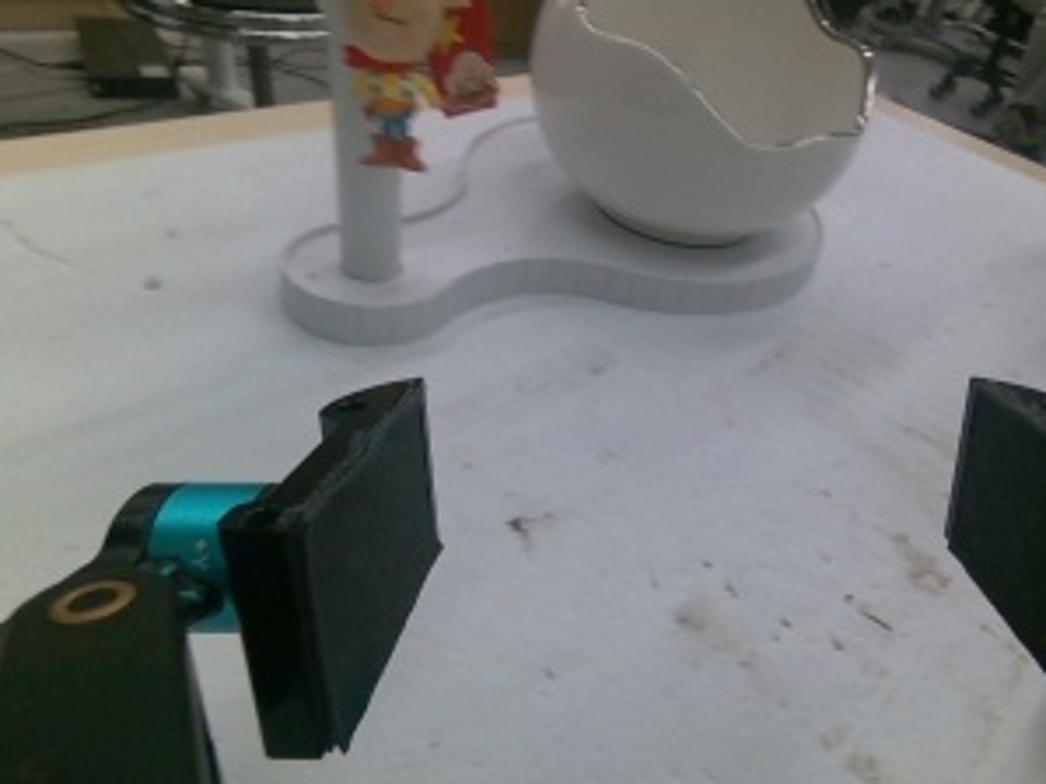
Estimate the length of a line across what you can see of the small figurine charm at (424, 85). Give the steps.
Actual span ≈ 4.1 cm
Endpoints: (355, 85), (495, 85)
Apparent span = 495 − 355 = 140 px
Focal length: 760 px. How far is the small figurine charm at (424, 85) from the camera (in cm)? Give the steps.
Distance = focal length × actual span ÷ apparent span = 760 × 4.1 ÷ 140 = 22.3 cm
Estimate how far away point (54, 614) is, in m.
0.061
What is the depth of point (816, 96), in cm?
32.3
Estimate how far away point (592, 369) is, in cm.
26.5
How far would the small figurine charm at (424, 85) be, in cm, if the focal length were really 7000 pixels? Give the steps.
Distance = focal length × actual span ÷ apparent span = 7000 × 4.1 ÷ 140 = 205.0 cm
